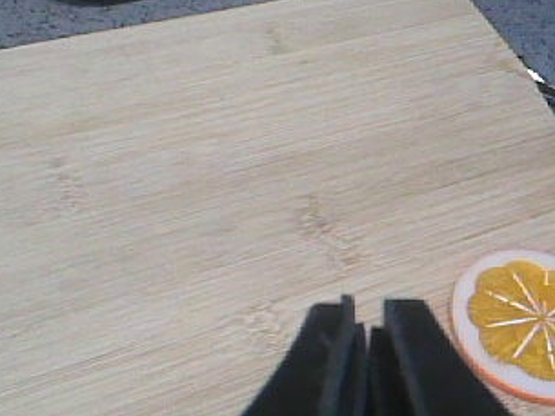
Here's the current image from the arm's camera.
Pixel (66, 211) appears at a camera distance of 0.316 metres.
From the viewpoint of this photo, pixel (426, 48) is 0.375 metres away.
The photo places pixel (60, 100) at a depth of 0.349 metres.
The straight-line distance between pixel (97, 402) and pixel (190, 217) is 0.073 metres.
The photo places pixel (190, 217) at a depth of 0.317 metres.
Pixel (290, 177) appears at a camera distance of 0.329 metres.
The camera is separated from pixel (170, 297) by 0.295 metres.
